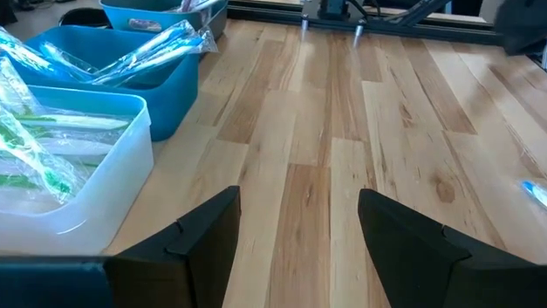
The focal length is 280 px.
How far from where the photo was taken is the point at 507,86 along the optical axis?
1.401 feet

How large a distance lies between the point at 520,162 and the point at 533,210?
0.069 metres

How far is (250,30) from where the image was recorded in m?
0.547

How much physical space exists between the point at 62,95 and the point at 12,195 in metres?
0.091

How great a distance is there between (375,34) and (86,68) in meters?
0.500

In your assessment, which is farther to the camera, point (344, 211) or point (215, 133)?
point (215, 133)

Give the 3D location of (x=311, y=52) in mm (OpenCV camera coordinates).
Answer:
(66, -173, 483)

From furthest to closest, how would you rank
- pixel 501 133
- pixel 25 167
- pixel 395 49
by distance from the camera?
pixel 395 49 > pixel 501 133 > pixel 25 167

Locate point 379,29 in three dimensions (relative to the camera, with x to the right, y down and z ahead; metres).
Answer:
(0.209, -0.247, 0.558)

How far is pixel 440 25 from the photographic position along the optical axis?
0.571 m

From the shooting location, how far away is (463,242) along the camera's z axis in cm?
6.4

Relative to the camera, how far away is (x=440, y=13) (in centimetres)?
61.0

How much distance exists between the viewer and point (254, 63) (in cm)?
44.6

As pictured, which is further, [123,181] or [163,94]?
[163,94]

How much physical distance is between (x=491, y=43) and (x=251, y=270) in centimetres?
63.2

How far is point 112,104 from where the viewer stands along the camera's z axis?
24.9 cm

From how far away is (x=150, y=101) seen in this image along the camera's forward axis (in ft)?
0.855

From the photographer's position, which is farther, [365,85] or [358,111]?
[365,85]

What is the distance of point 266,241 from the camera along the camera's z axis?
22.2 cm

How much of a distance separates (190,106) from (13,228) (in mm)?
211

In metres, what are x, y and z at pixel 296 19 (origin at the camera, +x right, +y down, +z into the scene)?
(0.046, -0.272, 0.572)

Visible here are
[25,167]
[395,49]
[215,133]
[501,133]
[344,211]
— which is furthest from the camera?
[395,49]
